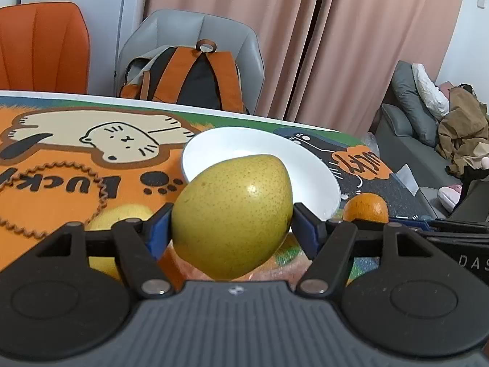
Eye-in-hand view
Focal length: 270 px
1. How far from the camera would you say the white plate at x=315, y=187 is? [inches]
14.0 in.
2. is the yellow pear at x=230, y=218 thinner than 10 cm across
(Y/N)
Y.
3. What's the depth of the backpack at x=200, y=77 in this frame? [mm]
761 mm.
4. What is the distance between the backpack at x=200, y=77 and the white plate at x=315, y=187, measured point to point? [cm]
52.0 cm.
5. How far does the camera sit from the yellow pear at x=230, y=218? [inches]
4.5 in.
